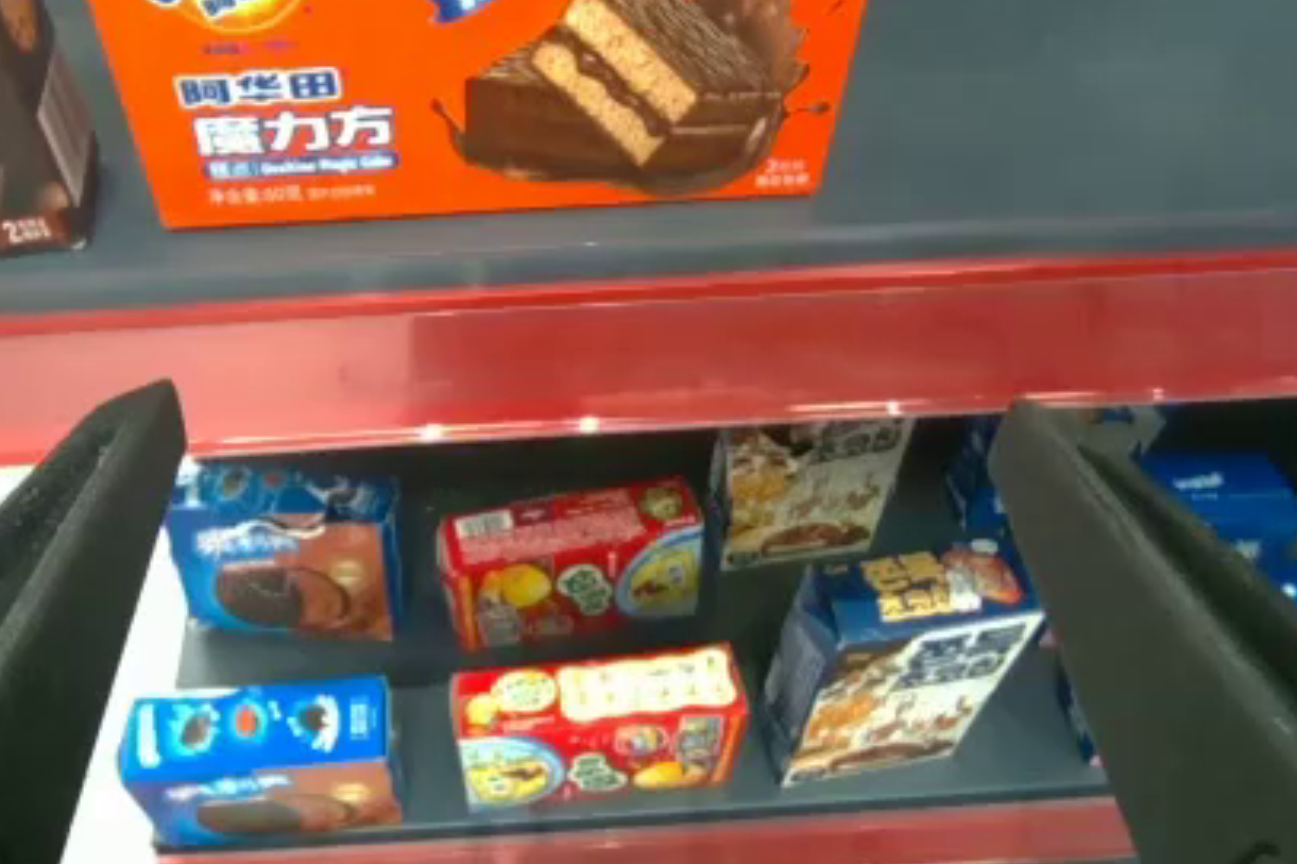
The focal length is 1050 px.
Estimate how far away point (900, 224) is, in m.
0.206
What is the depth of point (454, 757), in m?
0.499
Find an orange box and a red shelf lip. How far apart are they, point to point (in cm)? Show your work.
Orange box: at (393, 58), depth ≈ 17.3 cm
Red shelf lip: at (521, 361), depth ≈ 20.1 cm
Gap in the image plane ≈ 5.1 cm
Depth gap = 20.1 − 17.3 = 2.8 cm
Straight-line distance = √(gap in the image plane² + depth gap²) = √(5.1² + 2.8²) = 5.8 cm
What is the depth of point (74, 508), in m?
0.101
